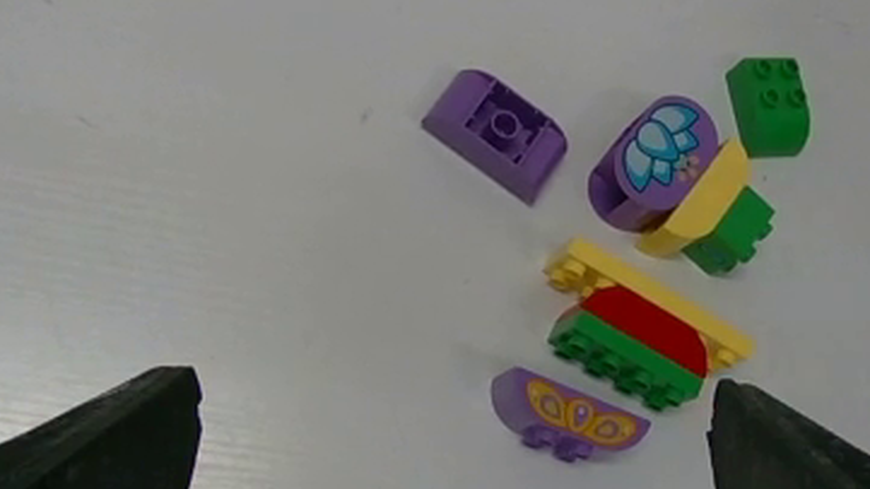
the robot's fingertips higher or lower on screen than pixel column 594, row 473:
higher
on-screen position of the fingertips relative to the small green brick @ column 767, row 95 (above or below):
below
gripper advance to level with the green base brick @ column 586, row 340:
16 cm
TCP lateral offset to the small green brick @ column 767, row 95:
right by 14 cm
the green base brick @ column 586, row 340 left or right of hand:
right
